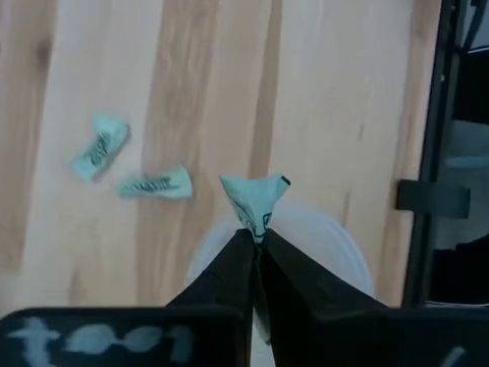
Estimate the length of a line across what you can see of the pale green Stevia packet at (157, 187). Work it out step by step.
Actual span ≈ 5.8 cm
Opposite edges: (122, 196), (189, 180)
Span in pixels = √((189 - 122)² + (196 - 180)²) = 69 px
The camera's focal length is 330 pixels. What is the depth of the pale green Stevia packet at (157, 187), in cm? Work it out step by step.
Distance = focal length · actual span / span in pixels = 330 · 5.8 / 69 = 27.7 cm
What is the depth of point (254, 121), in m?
0.28
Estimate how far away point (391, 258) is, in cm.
27.8
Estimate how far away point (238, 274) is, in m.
0.07
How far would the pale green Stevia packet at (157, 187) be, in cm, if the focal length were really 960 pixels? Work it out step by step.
Distance = focal length · actual span / span in pixels = 960 · 5.8 / 69 = 80.7 cm
